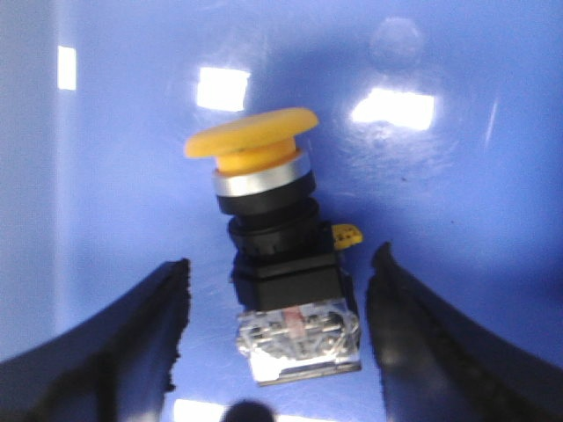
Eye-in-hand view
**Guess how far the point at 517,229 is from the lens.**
0.139m

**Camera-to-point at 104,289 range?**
0.161m

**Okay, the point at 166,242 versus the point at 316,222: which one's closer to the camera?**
the point at 316,222

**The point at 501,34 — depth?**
0.131m

